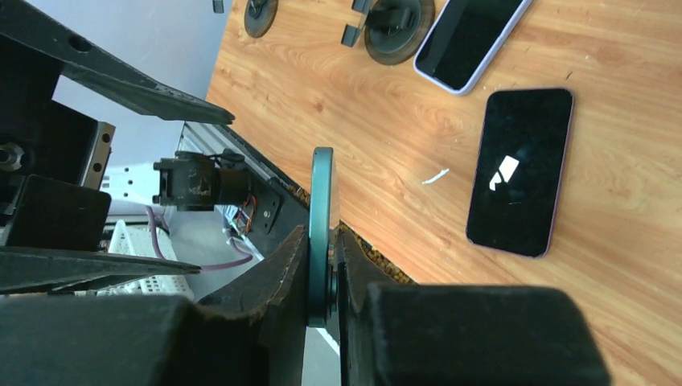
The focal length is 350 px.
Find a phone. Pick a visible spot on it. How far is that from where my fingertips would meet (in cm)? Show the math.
Where the fingertips would meet: at (323, 232), depth ≈ 14.9 cm
Phone: at (527, 124), depth ≈ 30.1 cm
Forward = object depth − fingertip depth = 30.1 − 14.9 = 15.2 cm
Right of the fingertips ≈ 17.2 cm
Down from the fingertips ≈ -7.7 cm
Distance = √(forward² + right² + down²) = √(15.2² + 17.2² + (-7.7)²) = 24.2 cm
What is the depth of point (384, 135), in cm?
41.4
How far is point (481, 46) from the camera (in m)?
0.327
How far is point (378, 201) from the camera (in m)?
0.416
